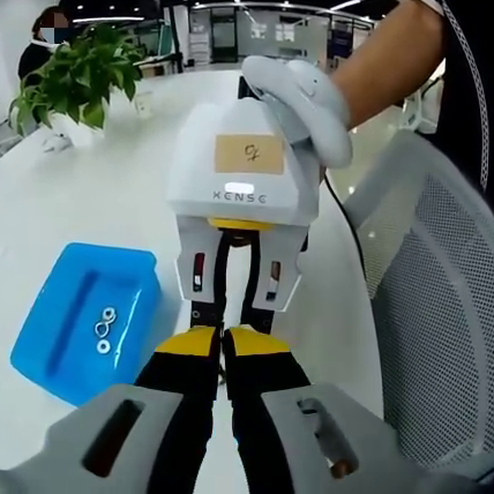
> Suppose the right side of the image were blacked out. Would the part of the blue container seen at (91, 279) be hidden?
no
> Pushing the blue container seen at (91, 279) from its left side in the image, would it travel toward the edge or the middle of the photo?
the middle
